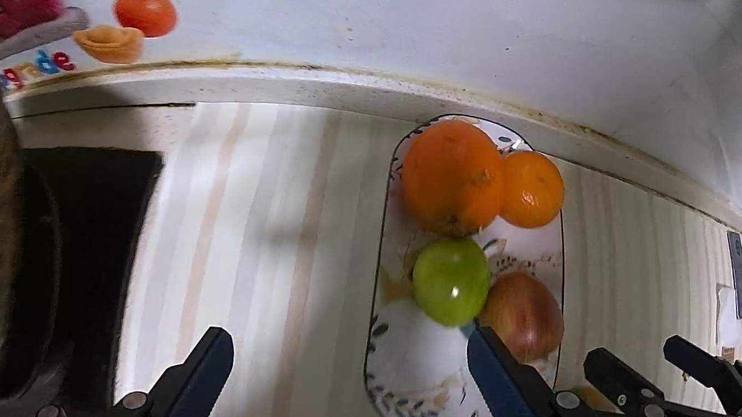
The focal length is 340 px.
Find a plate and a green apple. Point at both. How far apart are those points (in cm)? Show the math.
Plate: at (421, 386), depth ~ 23.3 cm
Green apple: at (452, 276), depth ~ 21.1 cm
Difference across the image ~ 8.7 cm
Depth difference = 23.3 - 21.1 = 2.2 cm
Total distance = sqrt(difference across the image**2 + depth difference**2) = sqrt(8.7**2 + 2.2**2) = 9.0 cm
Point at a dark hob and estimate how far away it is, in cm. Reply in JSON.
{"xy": [102, 189], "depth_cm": 26.0}
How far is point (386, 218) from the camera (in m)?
0.246
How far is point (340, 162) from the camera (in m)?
0.283
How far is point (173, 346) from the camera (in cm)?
23.5
